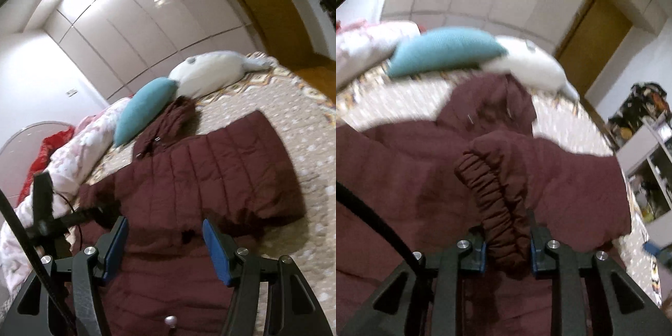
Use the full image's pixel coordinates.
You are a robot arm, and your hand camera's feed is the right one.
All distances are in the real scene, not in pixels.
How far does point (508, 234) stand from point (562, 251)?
4.3 centimetres

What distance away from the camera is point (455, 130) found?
25.9 cm

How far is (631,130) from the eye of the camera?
4.944ft

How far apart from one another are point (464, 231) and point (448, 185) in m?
0.063

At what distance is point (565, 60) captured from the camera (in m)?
2.026

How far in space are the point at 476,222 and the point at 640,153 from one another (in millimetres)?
1759

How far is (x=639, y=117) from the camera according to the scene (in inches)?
54.00

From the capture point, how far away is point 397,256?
0.396 ft

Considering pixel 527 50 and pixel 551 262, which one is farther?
pixel 527 50

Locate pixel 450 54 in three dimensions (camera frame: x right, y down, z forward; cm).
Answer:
(-18.0, -37.7, 40.7)

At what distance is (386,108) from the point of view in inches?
11.08

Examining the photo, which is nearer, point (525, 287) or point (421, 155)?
point (525, 287)

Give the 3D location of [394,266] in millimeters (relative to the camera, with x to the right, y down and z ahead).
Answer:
(-116, 101, 112)

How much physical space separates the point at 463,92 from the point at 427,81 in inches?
8.43

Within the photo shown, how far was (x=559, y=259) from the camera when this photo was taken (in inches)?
2.51

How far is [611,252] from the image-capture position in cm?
21.1

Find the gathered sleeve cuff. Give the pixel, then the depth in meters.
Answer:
[494, 196], 0.111 meters

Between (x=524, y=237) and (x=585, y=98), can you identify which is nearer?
(x=524, y=237)
